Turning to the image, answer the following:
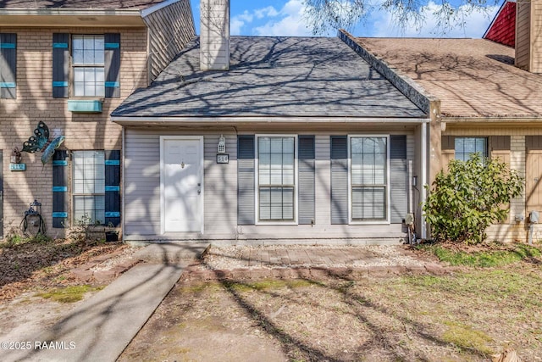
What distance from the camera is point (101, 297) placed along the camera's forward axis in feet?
13.7

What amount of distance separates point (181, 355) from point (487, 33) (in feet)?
48.2

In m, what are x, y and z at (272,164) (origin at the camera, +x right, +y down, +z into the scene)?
(0.03, -0.35, 6.88)

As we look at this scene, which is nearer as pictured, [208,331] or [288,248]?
[208,331]

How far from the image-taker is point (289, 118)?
633 cm

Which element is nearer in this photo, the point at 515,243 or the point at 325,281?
the point at 325,281

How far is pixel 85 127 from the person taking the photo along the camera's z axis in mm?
7375

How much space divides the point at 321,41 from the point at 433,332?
10342 mm

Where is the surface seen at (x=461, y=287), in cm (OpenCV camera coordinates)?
(261, 146, 449)

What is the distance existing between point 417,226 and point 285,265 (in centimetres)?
317

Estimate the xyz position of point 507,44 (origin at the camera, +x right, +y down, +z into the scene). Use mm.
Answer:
(8066, -4646, 11195)

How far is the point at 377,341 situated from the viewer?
3.09 m

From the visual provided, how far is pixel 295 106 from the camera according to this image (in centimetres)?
672

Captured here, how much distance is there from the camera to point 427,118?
6.39 meters

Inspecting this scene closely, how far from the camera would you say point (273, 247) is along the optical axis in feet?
21.8

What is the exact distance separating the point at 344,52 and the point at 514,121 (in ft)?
17.7

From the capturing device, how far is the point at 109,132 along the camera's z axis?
7.38 m

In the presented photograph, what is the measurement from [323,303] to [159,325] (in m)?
1.88

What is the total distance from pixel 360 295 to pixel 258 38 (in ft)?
32.5

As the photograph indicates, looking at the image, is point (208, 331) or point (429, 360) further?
point (208, 331)

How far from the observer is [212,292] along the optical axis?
14.5ft

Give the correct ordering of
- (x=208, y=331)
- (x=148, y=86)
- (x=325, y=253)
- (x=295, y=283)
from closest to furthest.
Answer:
(x=208, y=331), (x=295, y=283), (x=325, y=253), (x=148, y=86)

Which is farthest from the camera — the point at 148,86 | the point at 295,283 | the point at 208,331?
the point at 148,86
